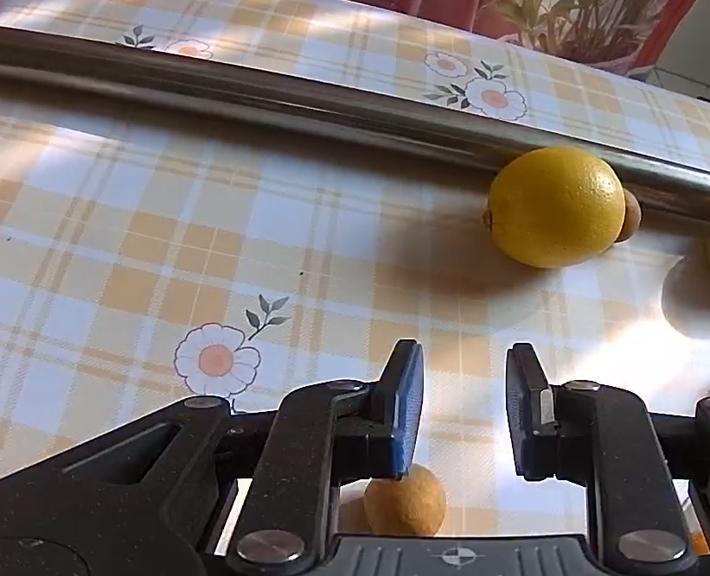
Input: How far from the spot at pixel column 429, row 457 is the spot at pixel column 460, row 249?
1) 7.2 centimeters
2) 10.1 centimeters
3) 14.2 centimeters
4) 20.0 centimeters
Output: 2) 10.1 centimeters
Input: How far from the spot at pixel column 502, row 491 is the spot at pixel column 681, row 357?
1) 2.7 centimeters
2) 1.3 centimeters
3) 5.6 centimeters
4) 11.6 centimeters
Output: 4) 11.6 centimeters
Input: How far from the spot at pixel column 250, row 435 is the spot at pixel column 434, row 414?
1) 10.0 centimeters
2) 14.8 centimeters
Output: 2) 14.8 centimeters
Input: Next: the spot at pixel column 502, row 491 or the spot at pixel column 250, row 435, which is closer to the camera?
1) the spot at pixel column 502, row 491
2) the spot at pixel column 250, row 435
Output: 2) the spot at pixel column 250, row 435
